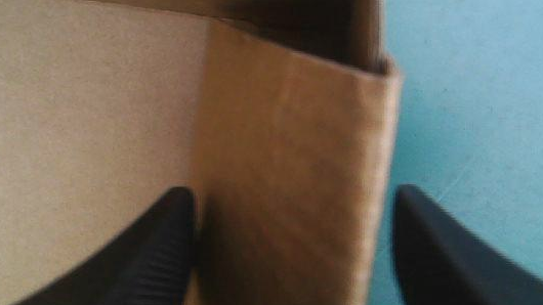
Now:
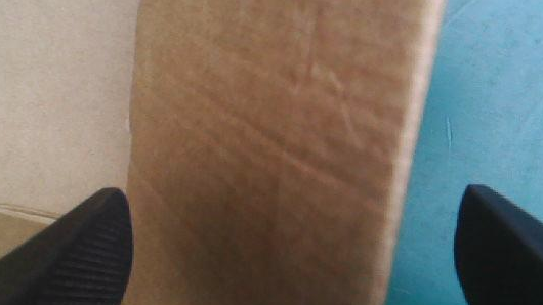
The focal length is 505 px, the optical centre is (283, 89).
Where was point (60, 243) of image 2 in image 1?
on the gripper
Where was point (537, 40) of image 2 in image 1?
hidden
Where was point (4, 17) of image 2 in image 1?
out of view
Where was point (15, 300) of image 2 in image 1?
on the gripper
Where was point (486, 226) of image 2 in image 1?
on the gripper
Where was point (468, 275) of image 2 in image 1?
on the gripper
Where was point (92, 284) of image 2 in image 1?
on the gripper
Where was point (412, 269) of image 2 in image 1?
out of view
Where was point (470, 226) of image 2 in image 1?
on the gripper
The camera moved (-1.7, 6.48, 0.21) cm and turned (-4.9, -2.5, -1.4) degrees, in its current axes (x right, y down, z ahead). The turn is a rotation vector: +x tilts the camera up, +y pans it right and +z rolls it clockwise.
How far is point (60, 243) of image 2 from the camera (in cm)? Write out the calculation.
Match in image 1: it moves with the camera, so can't triangulate
Estimated depth ≈ 9.1 cm
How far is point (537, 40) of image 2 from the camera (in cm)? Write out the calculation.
Match in image 1: hidden, so can't triangulate
Estimated depth ≈ 17.3 cm
